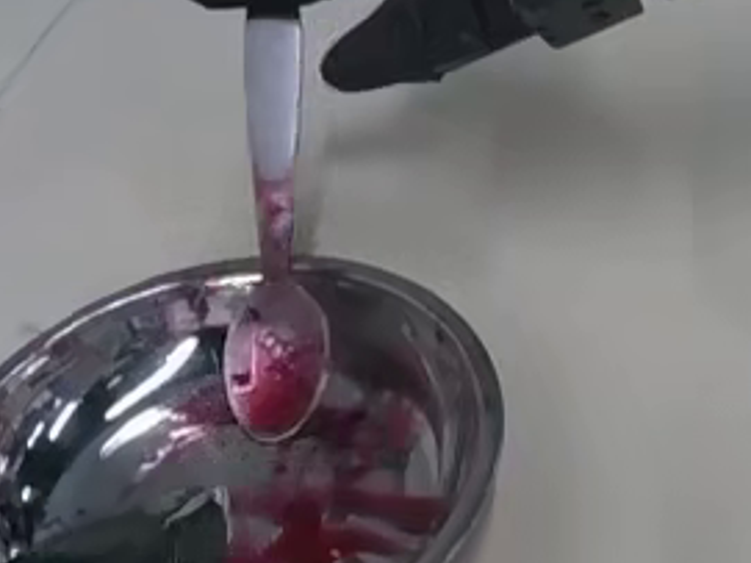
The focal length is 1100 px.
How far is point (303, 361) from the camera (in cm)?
28.5
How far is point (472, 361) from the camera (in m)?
0.261
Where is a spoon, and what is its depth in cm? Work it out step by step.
Location: (278, 342)
Edges: (275, 18), (275, 442)
Span in the image = 442 - 18 = 424 px
Real span ≈ 11.3 cm
Distance from the camera = focal length * real span / span in the image = 1100 * 11.3 / 424 = 29.3 cm
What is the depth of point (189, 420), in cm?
28.6
